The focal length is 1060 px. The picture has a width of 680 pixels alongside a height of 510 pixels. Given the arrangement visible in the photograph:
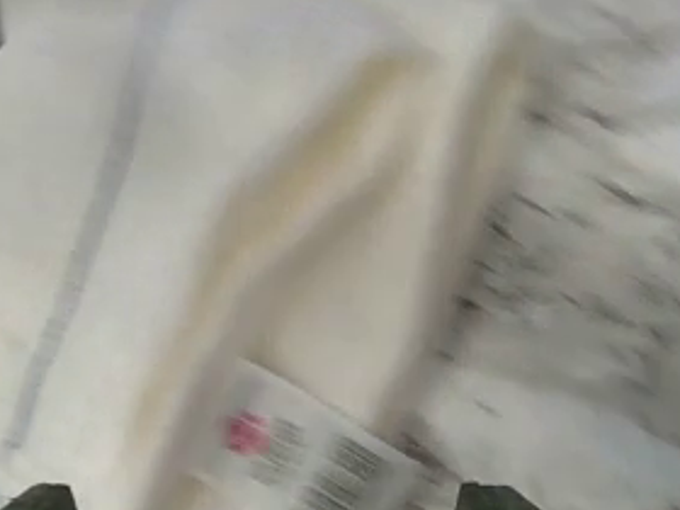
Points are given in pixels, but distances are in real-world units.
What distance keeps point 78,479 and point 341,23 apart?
0.450ft

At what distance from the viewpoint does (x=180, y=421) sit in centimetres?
26.4

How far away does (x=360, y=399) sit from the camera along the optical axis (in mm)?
240

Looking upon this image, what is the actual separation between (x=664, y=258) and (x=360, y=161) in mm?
73

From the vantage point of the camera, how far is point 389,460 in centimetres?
23.4

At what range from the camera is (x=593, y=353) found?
0.703ft

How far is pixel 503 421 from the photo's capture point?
0.22 meters

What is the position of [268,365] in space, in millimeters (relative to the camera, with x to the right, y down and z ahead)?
(-17, 27, 254)

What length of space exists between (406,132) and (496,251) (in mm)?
35

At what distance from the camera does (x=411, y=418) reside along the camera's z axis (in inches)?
9.18

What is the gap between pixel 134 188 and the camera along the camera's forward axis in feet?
0.92

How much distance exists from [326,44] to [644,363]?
0.346 ft

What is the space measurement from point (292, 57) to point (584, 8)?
7.1 cm

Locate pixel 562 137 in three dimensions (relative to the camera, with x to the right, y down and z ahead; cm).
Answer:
(4.6, -2.4, 22.3)

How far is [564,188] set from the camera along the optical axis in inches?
8.71

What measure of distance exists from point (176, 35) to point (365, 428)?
11.4 cm

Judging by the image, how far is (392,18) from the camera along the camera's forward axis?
0.25m

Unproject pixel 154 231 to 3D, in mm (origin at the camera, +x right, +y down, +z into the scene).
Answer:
(-49, -5, 276)
